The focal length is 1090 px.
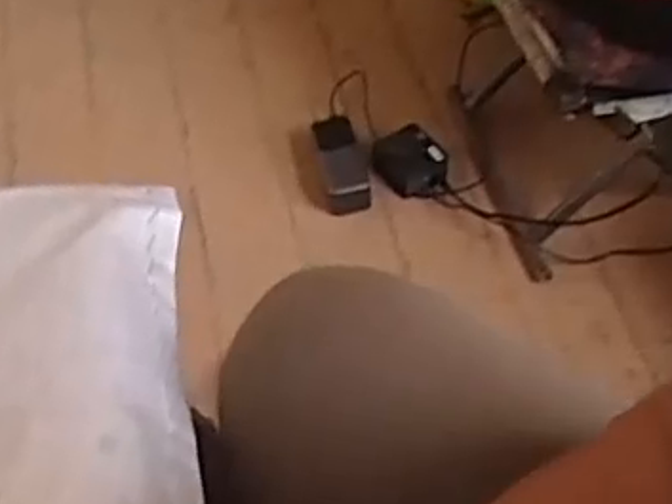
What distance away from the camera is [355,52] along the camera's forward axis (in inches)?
65.88

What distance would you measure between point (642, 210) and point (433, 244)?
0.847 feet

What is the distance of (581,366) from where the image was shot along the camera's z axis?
4.059ft

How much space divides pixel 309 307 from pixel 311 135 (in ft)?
2.717

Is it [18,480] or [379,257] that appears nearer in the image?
[18,480]

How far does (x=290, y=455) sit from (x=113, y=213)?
0.566 ft

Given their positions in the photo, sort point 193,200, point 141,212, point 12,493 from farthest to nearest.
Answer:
point 193,200 > point 141,212 > point 12,493

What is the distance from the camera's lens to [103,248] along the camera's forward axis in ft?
2.015

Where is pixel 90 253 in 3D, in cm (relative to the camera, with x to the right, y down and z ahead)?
(-13.6, 0.1, 60.7)

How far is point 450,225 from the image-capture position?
1.370 metres

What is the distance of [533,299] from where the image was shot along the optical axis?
1.292 metres

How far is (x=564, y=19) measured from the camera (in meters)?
1.124

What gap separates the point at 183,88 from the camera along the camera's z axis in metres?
1.412

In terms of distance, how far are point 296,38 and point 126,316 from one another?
96.2cm

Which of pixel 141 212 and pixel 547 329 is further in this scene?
pixel 547 329

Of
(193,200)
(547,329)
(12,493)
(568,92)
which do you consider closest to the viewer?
(12,493)

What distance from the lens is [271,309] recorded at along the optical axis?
62.3 cm

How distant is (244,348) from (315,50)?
3.073 feet

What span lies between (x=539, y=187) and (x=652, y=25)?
1.149 feet

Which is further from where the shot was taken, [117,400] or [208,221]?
[208,221]

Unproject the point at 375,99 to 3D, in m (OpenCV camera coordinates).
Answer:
(0.052, -0.197, 1.402)

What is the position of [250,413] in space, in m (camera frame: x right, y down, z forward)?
(-0.049, 0.092, 0.636)

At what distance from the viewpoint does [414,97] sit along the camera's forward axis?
1.413 meters
